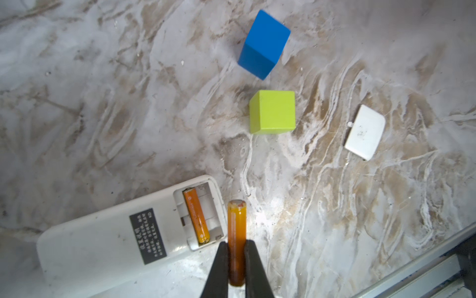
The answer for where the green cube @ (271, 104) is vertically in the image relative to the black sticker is up.
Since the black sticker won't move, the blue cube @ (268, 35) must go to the left in the image to meet it.
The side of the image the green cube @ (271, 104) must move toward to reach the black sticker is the left.
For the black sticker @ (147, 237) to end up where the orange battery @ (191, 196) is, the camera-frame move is 3.1 centimetres to the right, 2.8 centimetres up and 0.7 centimetres forward.
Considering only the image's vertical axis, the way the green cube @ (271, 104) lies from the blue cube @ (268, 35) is down.
